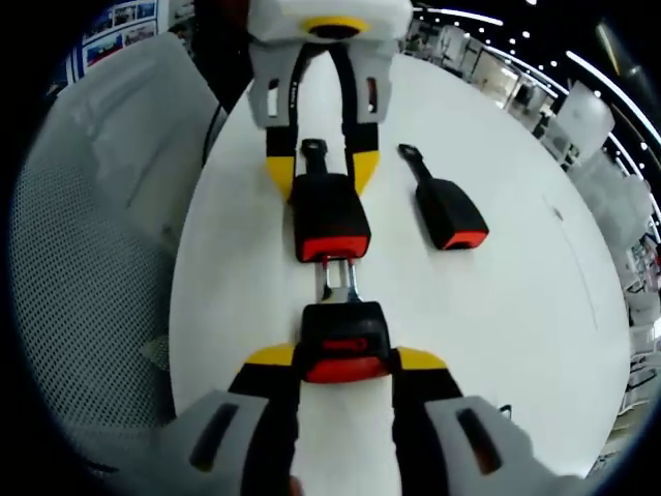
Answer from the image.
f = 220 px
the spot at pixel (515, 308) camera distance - 151mm.
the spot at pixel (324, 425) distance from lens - 101mm.
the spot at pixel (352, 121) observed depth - 133mm.
